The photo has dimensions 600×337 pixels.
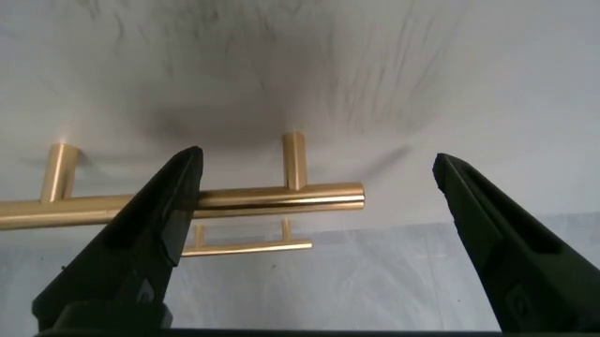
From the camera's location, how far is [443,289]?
47.6 cm

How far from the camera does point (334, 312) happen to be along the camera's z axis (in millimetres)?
457

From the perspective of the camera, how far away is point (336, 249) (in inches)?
19.13

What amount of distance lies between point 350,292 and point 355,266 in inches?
1.58

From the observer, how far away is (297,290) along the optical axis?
46.5 cm

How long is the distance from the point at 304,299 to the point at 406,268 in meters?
0.169

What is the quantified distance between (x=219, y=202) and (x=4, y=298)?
1.812 ft

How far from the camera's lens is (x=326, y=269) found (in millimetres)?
476

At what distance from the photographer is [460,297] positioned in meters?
0.474

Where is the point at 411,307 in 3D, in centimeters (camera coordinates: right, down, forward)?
(17.2, 21.5, 46.6)

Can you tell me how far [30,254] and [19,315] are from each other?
8.8 centimetres

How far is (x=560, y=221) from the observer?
0.517m

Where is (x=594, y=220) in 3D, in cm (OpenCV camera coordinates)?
(51.3, 9.1, 52.5)

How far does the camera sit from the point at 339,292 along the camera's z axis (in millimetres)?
467
